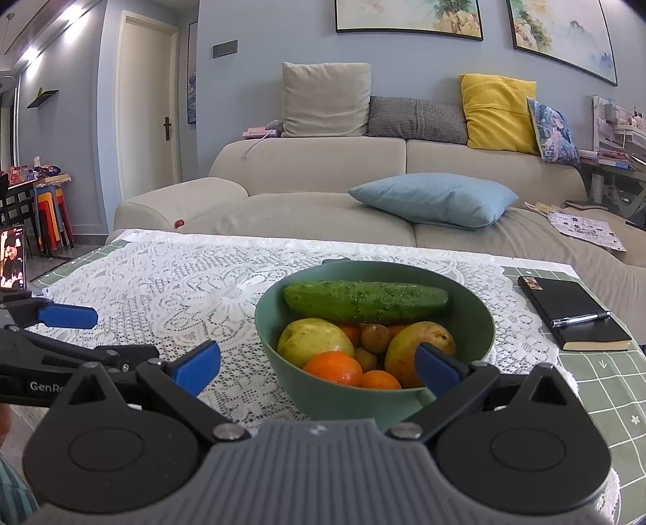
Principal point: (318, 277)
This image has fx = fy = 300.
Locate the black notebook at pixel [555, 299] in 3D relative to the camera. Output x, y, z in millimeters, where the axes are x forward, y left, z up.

(371, -376, -44)

